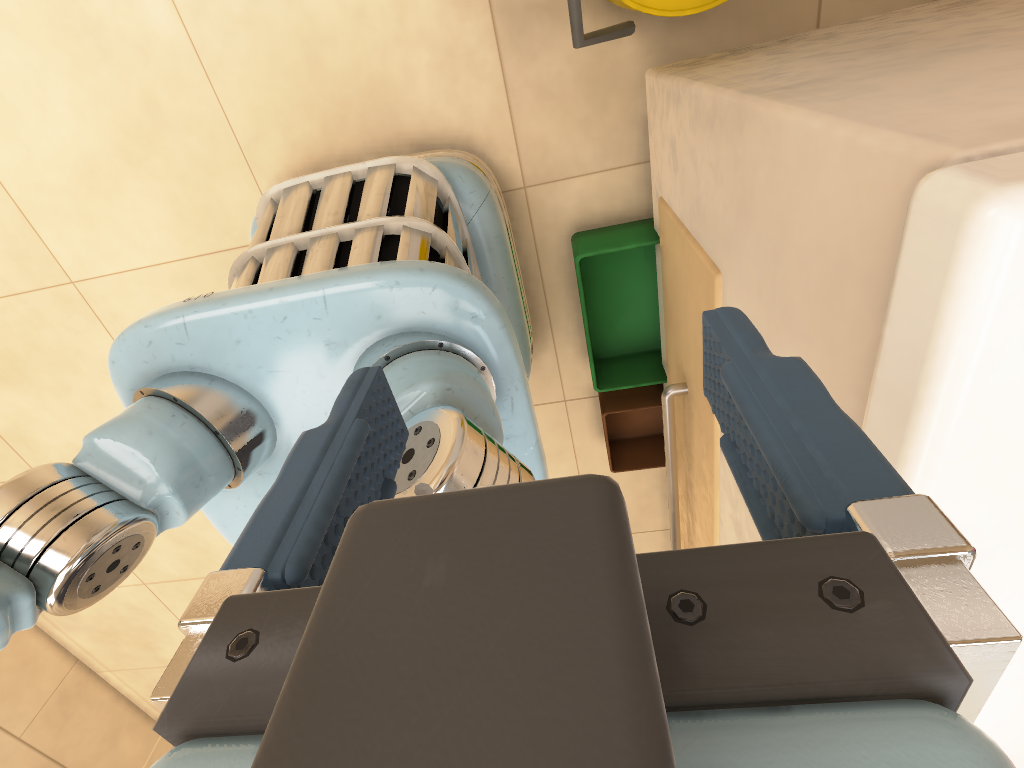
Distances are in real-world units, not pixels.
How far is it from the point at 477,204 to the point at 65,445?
1353 millimetres

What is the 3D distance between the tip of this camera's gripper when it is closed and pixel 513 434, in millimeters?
488

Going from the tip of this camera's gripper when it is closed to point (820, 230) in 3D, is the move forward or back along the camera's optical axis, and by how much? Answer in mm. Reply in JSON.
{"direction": "forward", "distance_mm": 162}

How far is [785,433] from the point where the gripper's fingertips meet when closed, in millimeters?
75

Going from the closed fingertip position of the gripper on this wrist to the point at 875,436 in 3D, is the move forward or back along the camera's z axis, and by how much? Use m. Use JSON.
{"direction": "forward", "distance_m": 0.097}

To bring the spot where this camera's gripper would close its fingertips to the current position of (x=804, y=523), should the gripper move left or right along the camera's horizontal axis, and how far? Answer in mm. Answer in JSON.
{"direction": "right", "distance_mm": 39}

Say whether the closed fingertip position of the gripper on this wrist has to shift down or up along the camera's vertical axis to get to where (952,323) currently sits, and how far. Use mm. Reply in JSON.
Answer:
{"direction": "up", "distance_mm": 21}

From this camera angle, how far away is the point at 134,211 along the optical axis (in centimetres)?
102.0

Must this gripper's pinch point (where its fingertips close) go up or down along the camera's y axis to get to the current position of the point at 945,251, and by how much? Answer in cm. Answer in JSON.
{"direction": "up", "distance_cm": 4.7}

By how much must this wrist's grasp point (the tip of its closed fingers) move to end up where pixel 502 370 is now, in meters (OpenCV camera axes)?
(-0.020, -0.013, 0.430)

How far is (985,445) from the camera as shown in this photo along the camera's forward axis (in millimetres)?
218

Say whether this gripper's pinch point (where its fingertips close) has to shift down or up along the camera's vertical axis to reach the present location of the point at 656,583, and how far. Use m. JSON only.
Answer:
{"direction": "down", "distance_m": 0.028}

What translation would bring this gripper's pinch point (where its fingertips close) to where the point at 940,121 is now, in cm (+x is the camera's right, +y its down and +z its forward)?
(19.4, -12.3, 8.6)

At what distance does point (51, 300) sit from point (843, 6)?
1.623 meters

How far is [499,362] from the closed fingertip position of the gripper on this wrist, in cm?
42.5

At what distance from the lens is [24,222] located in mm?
1042

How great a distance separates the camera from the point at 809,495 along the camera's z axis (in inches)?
3.37

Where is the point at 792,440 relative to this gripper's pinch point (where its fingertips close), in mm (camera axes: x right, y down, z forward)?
(43, 13, -62)

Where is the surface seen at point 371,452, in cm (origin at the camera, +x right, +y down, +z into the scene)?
(-3.9, 1.9, 14.1)

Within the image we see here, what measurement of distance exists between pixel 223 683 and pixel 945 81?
444 millimetres
